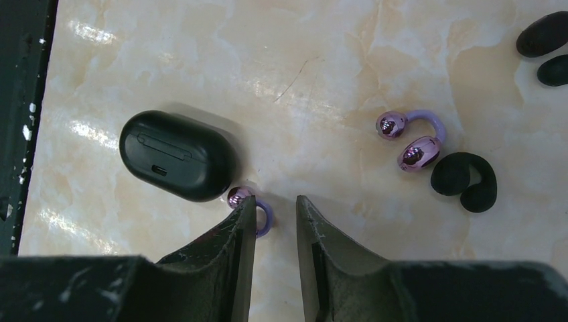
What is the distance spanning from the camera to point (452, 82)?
0.126m

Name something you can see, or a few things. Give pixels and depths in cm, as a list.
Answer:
- purple earbud [262,216]: 15.8 cm
- closed black case [177,155]: 14.3 cm
- black earbud [464,180]: 12.1 cm

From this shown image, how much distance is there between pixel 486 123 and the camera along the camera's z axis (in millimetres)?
124

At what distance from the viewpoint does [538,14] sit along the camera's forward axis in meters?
0.115

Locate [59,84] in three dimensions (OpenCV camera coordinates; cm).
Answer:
(-14.8, -5.1, 18.9)

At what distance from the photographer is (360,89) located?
0.137 m

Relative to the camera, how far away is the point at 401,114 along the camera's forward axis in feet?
0.418

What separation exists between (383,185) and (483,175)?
42mm

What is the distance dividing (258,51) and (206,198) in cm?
8.0

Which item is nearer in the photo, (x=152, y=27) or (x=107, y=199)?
(x=152, y=27)

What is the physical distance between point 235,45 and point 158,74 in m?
0.051

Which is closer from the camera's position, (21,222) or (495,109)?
(495,109)

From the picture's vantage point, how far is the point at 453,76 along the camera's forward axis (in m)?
0.126

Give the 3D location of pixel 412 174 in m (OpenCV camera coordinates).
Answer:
(0.060, 0.005, 0.135)

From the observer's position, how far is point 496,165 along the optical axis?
12.5 cm

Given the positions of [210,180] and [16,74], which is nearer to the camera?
[210,180]

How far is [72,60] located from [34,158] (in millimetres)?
77

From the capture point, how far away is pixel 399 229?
0.140m
